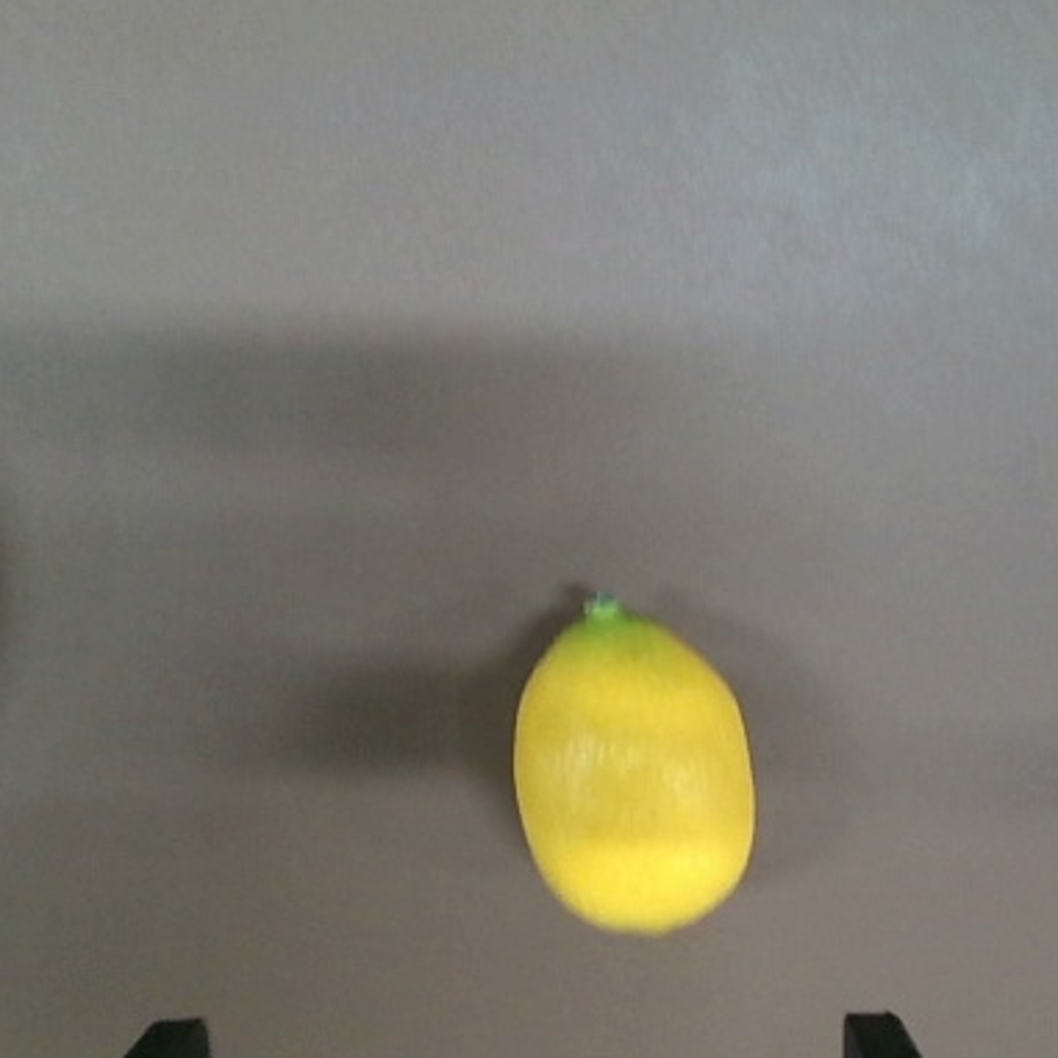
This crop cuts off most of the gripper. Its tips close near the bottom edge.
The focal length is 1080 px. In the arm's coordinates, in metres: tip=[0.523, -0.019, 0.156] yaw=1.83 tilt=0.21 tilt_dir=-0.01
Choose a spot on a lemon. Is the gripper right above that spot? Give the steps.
Lemon: pixel (634, 781)
Where the gripper would land: (574, 754)
Offset right in the picture ≈ 0.015 m
Offset up in the picture ≈ -0.006 m
Picture right, in the arm's axes = (cos(yaw), sin(yaw)) = (cos(1.83), sin(1.83)) = (-0.256, 0.967)
Picture up, in the arm's axes = (-sin(yaw), cos(yaw)) = (-0.967, -0.256)
Move = offset right × picture right + offset up × picture up = 0.015 × (-0.256, 0.967) + (-0.006) × (-0.967, -0.256) = (0.002, 0.016) m
Target = tip + move = (0.523, -0.019) + (0.002, 0.016) = (0.525, -0.003) m
Distance to move = √(0.002² + 0.016²) = 0.016 m
Lined up (within 0.02 m)? 0.016 < 0.02, so yes
